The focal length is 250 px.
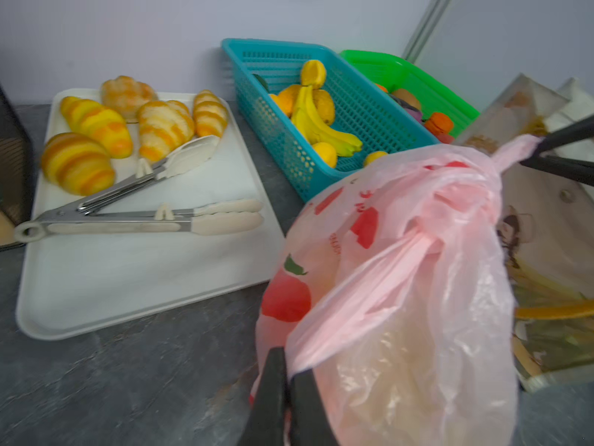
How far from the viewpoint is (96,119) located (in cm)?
32.5

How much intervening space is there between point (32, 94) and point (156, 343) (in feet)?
1.447

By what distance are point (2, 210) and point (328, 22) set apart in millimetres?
630

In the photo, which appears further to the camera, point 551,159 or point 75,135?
point 75,135

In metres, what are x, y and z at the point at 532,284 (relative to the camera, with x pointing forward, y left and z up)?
(0.332, -0.291, -0.071)

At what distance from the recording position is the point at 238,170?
39.8 centimetres

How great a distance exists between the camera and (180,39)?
1.401ft

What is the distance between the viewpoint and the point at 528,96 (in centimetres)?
30.8

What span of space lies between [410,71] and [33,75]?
0.810 m

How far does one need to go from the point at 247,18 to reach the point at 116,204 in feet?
1.309

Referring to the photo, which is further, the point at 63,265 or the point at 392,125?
the point at 392,125

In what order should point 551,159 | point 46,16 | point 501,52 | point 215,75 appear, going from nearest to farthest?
point 551,159 → point 46,16 → point 215,75 → point 501,52

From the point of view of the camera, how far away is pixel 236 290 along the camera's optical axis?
0.934 feet

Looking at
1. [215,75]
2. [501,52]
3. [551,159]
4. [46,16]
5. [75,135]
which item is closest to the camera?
[551,159]

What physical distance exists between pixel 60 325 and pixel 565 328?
1.796 feet

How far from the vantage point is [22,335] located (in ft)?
0.681

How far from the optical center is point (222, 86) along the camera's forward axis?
1.707 ft

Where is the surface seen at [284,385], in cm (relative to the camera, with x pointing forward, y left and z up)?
(7.2, 0.4, -4.3)

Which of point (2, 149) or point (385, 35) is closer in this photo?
point (2, 149)

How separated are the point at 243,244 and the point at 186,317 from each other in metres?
0.104

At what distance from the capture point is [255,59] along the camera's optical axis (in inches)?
18.82

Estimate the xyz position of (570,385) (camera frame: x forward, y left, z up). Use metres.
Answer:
(0.363, -0.365, -0.203)

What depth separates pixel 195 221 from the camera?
290 mm
